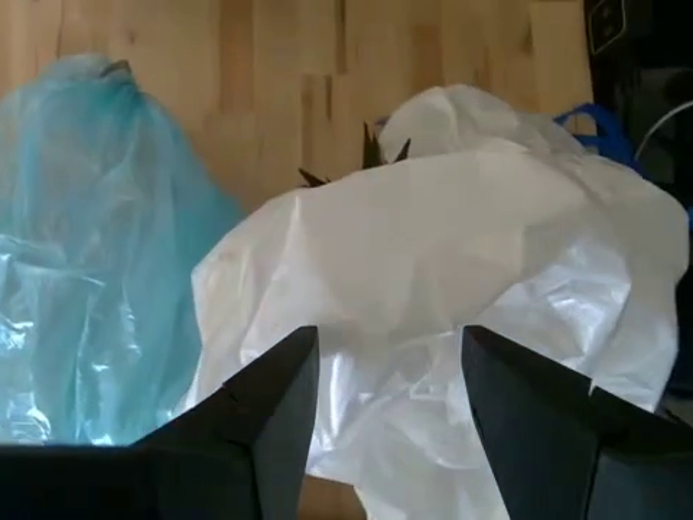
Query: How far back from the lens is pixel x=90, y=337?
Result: 20 cm
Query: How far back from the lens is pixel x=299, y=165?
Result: 42 cm
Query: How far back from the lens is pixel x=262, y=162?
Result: 42 cm
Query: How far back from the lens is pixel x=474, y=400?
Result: 10 cm
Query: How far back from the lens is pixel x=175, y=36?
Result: 43 cm
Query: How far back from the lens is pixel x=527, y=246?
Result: 13 cm
